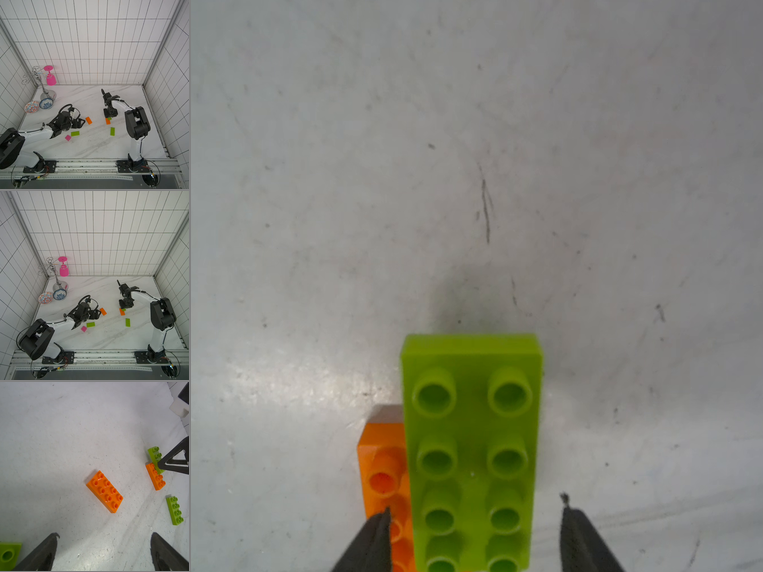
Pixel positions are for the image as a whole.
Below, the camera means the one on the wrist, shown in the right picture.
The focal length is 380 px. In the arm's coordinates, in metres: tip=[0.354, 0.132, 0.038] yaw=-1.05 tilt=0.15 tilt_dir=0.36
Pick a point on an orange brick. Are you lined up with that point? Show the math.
Orange brick: pixel (382, 477)
Going straight down, the gripper lands at: (481, 523)
Error right in the picture: about -0.027 m
Error up in the picture: about 0.005 m
Picture right, in the arm's axes = (cos(yaw), sin(yaw)) = (cos(-1.05), sin(-1.05)) = (0.498, -0.867)
Picture up, in the arm's axes = (-sin(yaw), cos(yaw)) = (0.867, 0.498)
Move = error right * picture right + error up * picture up = -0.027 * (0.498, -0.867) + 0.005 * (0.867, 0.498) = (-0.009, 0.026) m
Target = tip + move = (0.354, 0.132) + (-0.009, 0.026) = (0.345, 0.158) m
Distance to move = sqrt((-0.009)^2 + 0.026^2) = 0.028 m
Lined up (within 0.02 m)? 0.028 >= 0.02, so no
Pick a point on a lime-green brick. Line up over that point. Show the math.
Lime-green brick: pixel (471, 449)
Going straight down, the gripper lands at: (481, 523)
Error right in the picture: about -0.003 m
Error up in the picture: about 0.021 m
Picture right, in the arm's axes = (cos(yaw), sin(yaw)) = (cos(-1.05), sin(-1.05)) = (0.498, -0.867)
Picture up, in the arm's axes = (-sin(yaw), cos(yaw)) = (0.867, 0.498)
Move = error right * picture right + error up * picture up = -0.003 * (0.498, -0.867) + 0.021 * (0.867, 0.498) = (0.017, 0.013) m
Target = tip + move = (0.354, 0.132) + (0.017, 0.013) = (0.371, 0.145) m
Distance to move = sqrt(0.017^2 + 0.013^2) = 0.021 m
Lined up before the move (within 0.02 m)? 0.021 >= 0.02, so no
